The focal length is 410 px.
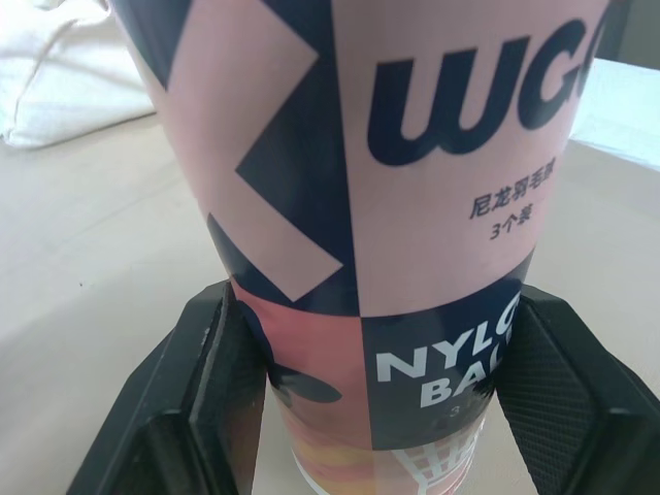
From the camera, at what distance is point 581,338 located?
6.5cm

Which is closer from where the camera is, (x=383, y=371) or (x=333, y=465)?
(x=383, y=371)

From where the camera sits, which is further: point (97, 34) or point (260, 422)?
point (97, 34)

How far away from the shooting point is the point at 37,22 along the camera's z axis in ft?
0.91

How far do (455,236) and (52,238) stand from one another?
252 mm

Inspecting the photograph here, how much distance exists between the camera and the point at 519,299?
7.5 centimetres

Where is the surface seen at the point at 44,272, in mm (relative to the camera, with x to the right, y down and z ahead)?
(-149, 12, 211)

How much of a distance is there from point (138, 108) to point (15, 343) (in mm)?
217

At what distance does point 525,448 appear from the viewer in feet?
0.24

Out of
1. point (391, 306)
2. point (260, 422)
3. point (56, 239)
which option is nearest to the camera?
point (391, 306)

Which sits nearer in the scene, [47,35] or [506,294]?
[506,294]

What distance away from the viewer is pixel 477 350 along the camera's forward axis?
0.215 feet

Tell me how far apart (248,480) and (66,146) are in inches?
13.24

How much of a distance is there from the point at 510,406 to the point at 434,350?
0.092 ft

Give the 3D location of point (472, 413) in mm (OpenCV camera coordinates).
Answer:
(28, 31, 78)

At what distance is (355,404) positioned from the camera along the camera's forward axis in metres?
0.07

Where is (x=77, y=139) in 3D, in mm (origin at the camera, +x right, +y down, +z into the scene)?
(-200, -88, 321)

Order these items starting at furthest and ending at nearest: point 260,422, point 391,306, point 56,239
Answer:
point 56,239
point 260,422
point 391,306

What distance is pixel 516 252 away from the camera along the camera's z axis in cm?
5.9

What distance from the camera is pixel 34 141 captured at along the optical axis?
0.34 meters

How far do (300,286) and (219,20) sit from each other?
0.109ft

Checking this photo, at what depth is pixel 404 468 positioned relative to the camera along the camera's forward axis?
8.1 centimetres

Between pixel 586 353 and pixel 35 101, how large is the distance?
40.3 centimetres
